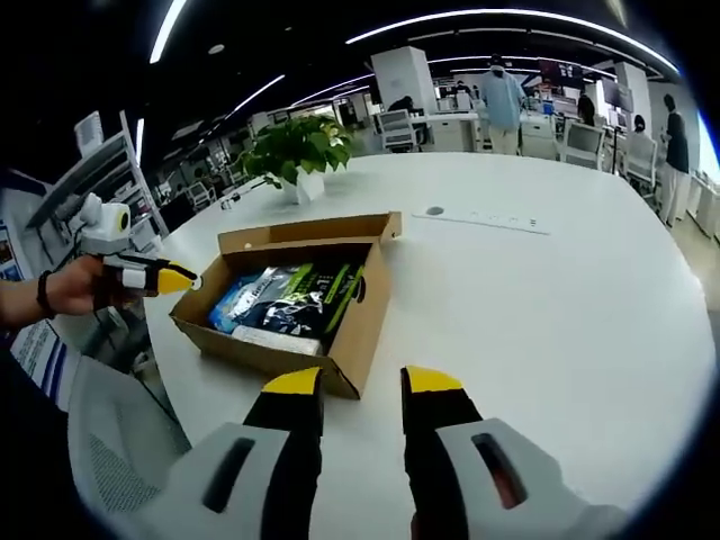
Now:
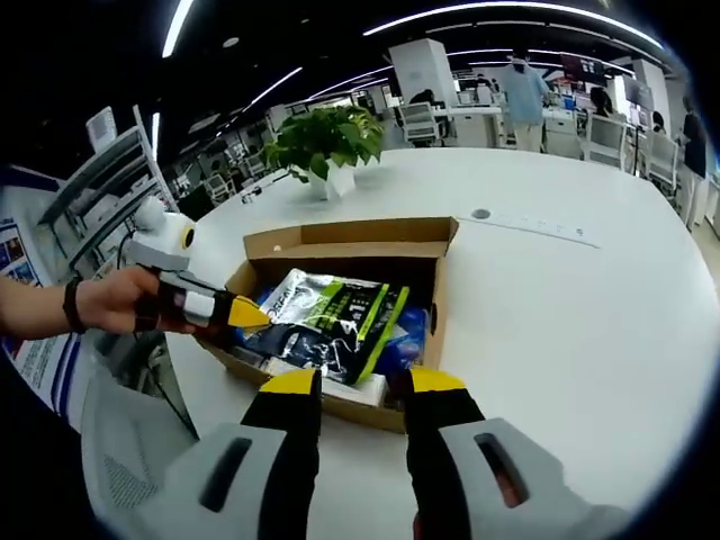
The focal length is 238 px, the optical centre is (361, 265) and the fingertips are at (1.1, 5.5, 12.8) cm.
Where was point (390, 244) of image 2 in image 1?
[345, 238]
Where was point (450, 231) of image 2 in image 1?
[387, 221]
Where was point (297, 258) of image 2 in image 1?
[260, 249]
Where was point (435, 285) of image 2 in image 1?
[366, 262]
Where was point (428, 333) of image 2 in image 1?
[356, 301]
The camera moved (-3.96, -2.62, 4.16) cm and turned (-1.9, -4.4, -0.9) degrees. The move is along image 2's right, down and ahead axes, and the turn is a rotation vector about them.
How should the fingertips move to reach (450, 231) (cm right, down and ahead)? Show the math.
Same point in image 1: (387, 221)
Lens distortion: too large to triangulate
Estimated depth ~ 33.9 cm
Right of the camera ~ 13.5 cm
Down from the camera ~ -5.3 cm
From the fingertips = (right, down, depth) - fingertips = (13.5, -5.3, 33.9) - (1.1, 5.5, 12.8) = (12.4, -10.8, 21.1) cm
If I closed now, would that point be between the fingertips? no
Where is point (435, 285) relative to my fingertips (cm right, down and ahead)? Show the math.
Same point in image 1: (366, 262)
Lens distortion: small
Without the rotation = (366, 262) rotated by (1.9, 4.4, 0.9) degrees = (384, 254)
Parallax in x = 384 - 435 = -51 px
Pixels from centre = 384 - 361 = 23 px
Depth = (focal length * move right - pixels from centre * move ahead) / parallax = (238 * (-3.96) - 23 * 4.16) / (-51) = (-942.48 - 95.68) / (-51) = -1038.16 / (-51) = 20.4 cm
Right of the camera ~ 6.7 cm
Down from the camera ~ 1.7 cm
From the fingertips = (right, down, depth) - fingertips = (6.7, 1.7, 20.4) - (1.1, 5.5, 12.8) = (5.6, -3.8, 7.6) cm
If I closed now, would that point be between the fingertips? no
